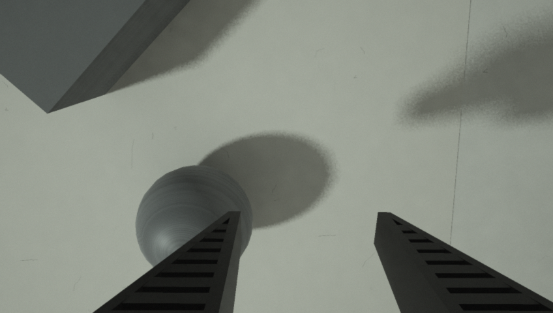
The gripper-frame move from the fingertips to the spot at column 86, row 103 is 10.9 cm to the left, 2.6 cm up and 7.8 cm forward.
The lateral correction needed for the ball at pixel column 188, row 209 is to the left.
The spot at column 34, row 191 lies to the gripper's left.
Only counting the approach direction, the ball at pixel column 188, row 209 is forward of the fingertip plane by 2.7 cm.
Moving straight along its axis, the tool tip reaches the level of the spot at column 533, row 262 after 7.4 cm.
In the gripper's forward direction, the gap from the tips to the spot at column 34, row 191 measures 7.6 cm.
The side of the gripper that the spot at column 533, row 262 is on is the right.
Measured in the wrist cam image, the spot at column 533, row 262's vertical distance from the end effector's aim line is 7.3 cm down.
